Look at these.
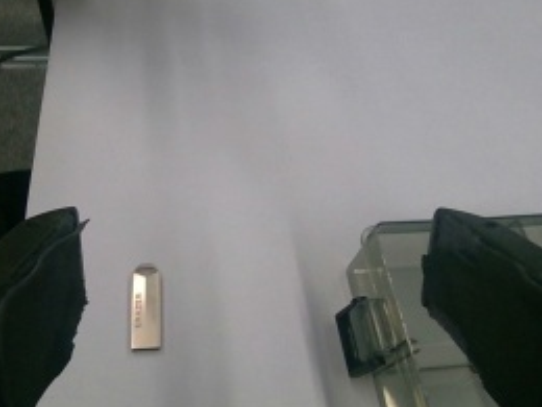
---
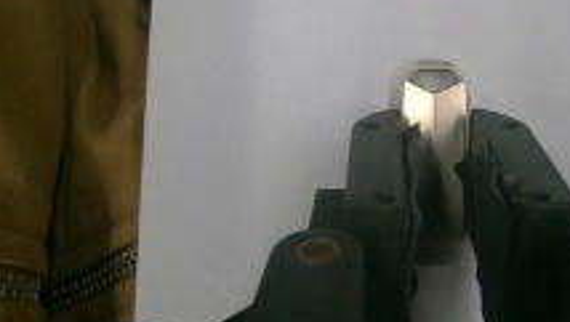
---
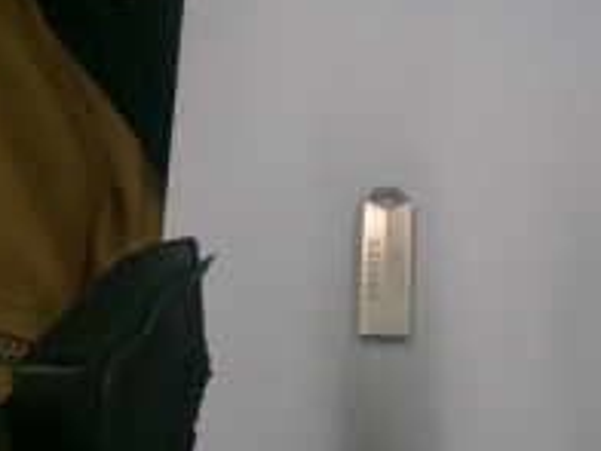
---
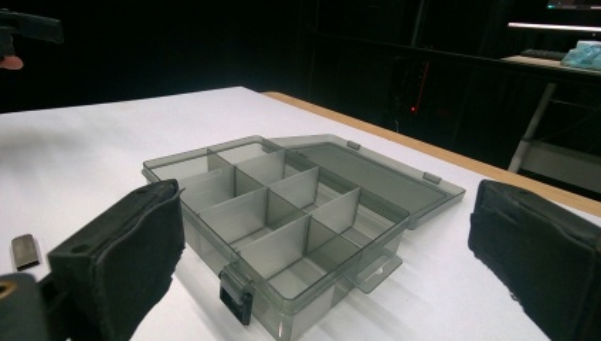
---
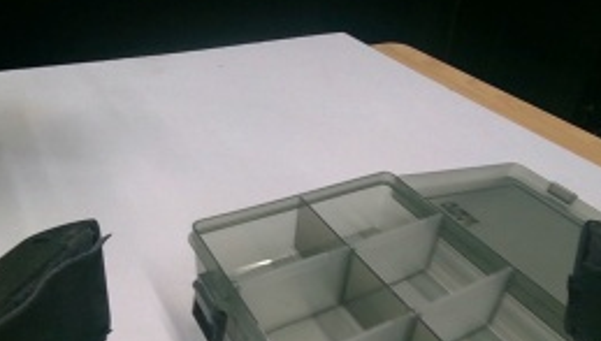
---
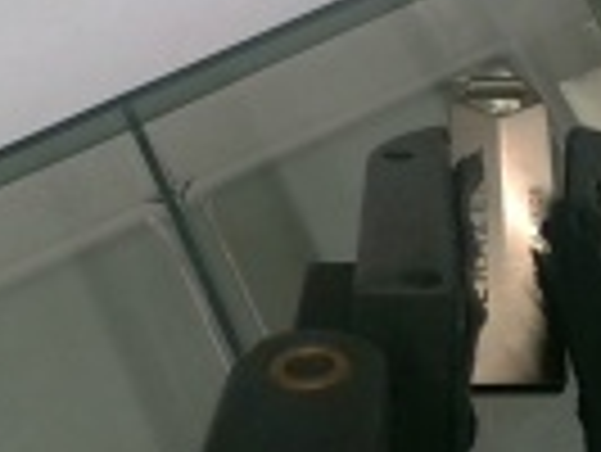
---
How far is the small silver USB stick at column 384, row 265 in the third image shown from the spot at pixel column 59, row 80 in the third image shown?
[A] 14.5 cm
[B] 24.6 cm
A
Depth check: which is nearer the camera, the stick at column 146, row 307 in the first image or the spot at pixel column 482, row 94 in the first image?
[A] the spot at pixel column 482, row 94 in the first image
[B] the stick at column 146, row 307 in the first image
B
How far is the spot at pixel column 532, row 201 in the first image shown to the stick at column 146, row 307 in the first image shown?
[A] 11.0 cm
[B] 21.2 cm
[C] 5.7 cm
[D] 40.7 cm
B
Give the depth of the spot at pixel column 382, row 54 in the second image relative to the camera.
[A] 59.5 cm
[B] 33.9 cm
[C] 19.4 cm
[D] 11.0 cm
D
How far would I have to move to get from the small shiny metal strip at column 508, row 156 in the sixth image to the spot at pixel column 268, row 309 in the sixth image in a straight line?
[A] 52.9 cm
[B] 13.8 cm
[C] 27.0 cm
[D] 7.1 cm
D
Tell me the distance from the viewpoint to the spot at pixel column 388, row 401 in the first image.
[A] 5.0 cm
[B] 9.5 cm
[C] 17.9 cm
C
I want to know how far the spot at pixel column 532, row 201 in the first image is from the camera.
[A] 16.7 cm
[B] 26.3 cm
B
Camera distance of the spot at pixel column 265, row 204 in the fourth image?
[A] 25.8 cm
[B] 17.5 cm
A
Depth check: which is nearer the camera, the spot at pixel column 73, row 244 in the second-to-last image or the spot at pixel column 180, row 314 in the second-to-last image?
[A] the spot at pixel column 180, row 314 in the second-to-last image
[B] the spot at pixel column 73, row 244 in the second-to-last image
B
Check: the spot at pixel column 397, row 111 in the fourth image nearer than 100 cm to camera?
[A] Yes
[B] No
B
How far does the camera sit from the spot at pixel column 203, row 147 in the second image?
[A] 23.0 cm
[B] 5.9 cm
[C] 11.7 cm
C
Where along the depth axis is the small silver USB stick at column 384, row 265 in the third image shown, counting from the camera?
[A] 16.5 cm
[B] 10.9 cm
A
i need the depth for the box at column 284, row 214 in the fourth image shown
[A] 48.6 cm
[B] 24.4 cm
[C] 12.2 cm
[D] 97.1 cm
B
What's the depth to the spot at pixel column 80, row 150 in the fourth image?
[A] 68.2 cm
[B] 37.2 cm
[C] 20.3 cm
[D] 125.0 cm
B
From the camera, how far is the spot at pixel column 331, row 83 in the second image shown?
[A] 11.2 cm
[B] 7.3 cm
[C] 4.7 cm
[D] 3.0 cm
A
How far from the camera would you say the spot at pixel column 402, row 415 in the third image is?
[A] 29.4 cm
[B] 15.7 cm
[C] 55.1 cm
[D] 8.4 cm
B
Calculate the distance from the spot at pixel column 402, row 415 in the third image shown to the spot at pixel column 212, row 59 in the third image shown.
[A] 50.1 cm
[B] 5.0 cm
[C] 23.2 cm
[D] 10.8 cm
D
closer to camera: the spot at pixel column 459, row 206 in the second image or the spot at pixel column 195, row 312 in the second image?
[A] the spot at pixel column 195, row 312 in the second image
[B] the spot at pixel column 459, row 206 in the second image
B
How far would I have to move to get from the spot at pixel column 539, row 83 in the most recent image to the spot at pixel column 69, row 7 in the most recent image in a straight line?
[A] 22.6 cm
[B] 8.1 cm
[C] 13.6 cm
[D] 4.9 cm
B
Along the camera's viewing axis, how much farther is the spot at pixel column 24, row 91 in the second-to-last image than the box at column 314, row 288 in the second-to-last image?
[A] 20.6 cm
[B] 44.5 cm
A
